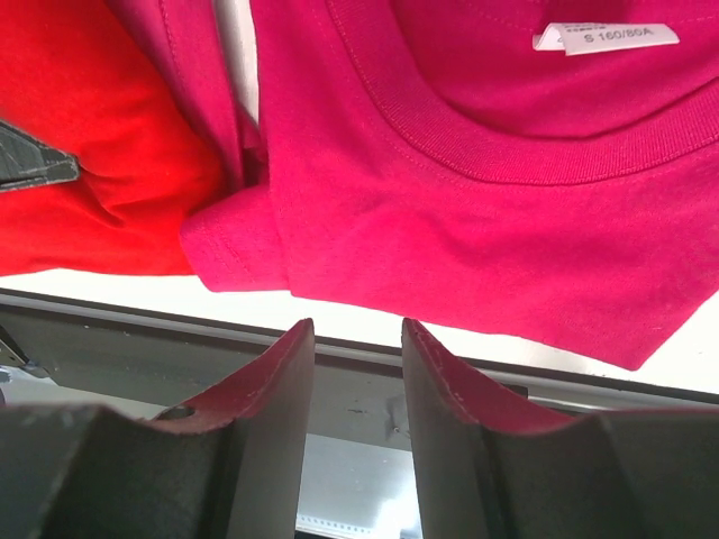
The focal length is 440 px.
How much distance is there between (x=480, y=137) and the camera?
6.28 inches

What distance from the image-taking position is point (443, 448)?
77 mm

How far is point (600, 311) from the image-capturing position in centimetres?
21.3

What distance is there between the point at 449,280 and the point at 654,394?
201 mm

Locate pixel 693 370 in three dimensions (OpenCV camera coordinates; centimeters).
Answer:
(21.4, 6.3, 27.6)

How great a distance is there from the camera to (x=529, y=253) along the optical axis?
0.671 feet

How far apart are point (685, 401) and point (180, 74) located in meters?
0.374

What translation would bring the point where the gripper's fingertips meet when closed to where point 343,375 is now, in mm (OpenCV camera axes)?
(-12, 65, 201)

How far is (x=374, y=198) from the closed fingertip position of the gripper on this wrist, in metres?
0.070

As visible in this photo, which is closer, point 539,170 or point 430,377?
point 430,377

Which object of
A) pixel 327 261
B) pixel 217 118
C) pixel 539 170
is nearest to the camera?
pixel 539 170

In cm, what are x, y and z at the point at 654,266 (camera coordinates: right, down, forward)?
(13.3, -0.3, 19.4)

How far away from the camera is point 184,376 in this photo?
1.318 ft

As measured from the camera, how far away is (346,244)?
0.710 ft

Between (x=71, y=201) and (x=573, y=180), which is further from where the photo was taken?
(x=71, y=201)

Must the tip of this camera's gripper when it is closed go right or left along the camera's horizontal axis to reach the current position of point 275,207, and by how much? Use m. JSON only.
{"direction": "left", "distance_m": 0.035}

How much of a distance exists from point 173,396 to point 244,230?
1.008 ft

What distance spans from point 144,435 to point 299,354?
0.071 m

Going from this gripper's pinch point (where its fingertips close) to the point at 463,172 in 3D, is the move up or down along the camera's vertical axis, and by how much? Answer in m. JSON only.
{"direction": "up", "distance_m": 0.057}

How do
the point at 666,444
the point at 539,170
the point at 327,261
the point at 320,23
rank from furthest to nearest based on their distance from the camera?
the point at 327,261 > the point at 539,170 > the point at 320,23 > the point at 666,444

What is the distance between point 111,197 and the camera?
0.648ft

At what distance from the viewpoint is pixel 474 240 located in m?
0.207

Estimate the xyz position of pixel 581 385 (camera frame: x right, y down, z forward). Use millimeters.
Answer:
(161, 82, 313)

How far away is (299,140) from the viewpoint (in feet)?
0.554

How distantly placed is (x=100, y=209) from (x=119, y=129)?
0.045 m

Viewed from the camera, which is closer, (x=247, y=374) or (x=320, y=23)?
(x=247, y=374)

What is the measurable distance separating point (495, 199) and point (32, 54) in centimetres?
18.3
